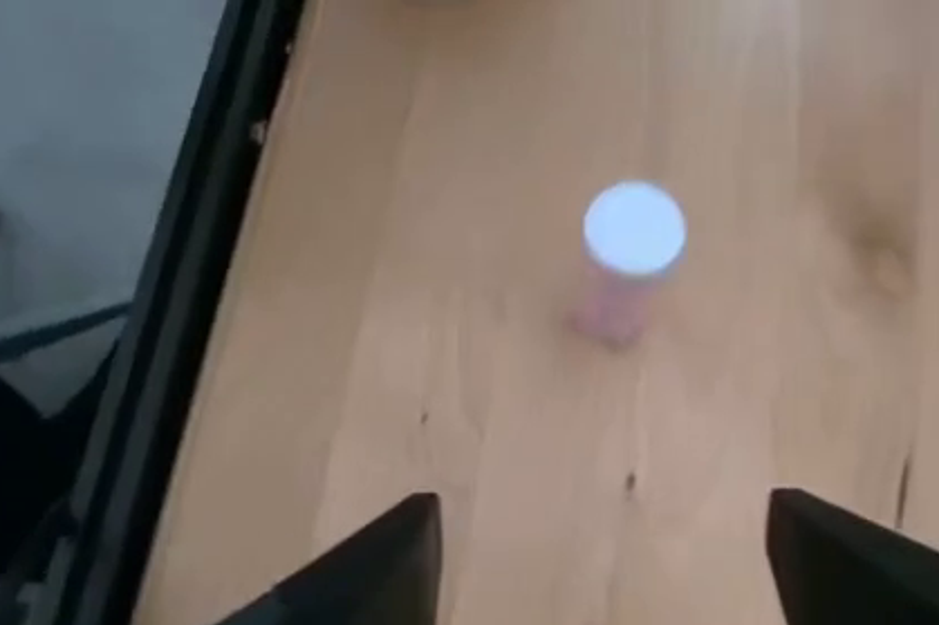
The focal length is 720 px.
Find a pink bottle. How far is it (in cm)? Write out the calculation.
Location: (637, 234)
Endpoints: (586, 242), (661, 279)
Apparent span = √((661 − 586)² + (279 − 242)²) = 84 px
Real span ≈ 2.1 cm
Depth = focal length × real span / apparent span = 720 × 2.1 / 84 = 18.0 cm
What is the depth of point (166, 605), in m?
0.217
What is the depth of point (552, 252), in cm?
24.8
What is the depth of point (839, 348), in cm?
24.2
